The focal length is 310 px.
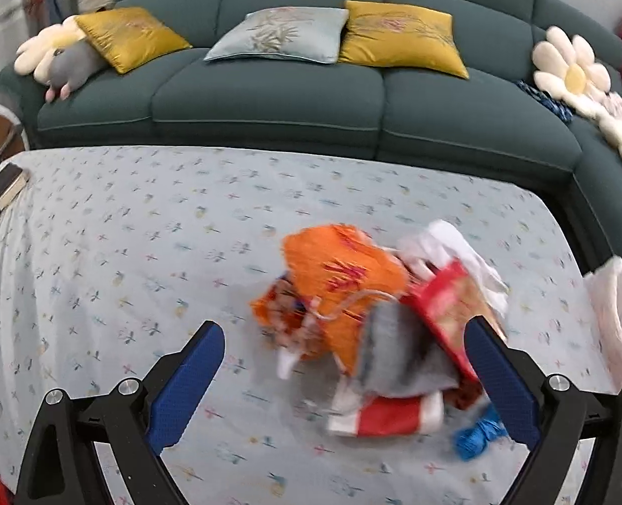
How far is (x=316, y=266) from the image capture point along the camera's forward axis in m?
0.25

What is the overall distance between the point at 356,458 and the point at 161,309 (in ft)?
0.78

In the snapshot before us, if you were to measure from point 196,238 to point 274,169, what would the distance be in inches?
6.28

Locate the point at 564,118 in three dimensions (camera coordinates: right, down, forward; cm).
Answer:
(92.8, -48.7, 76.6)

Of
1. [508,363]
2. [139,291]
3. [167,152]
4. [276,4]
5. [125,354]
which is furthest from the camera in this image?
[276,4]

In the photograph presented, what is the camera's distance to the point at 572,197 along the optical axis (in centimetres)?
73.6

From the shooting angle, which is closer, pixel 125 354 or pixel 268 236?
pixel 125 354

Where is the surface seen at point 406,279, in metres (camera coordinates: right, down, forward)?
(0.079, 0.023, 0.248)

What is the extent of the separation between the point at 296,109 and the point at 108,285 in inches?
25.87

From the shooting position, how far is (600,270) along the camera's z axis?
330 millimetres

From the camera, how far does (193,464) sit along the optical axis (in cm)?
20.6

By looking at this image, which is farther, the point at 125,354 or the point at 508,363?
the point at 125,354

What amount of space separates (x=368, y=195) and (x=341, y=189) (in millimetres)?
38

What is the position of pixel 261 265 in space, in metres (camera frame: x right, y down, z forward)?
(-0.055, 0.015, 0.337)

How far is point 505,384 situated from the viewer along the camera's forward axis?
0.247 feet

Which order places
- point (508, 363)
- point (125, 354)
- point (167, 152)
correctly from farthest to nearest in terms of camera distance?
point (167, 152), point (125, 354), point (508, 363)

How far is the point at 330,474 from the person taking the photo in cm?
20.7

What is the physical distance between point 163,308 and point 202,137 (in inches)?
27.54

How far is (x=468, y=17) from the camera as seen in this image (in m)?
0.89

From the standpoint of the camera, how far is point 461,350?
20.2 cm

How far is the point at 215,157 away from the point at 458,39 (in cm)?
114.5

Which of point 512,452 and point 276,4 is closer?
point 512,452

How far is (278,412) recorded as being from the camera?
242mm
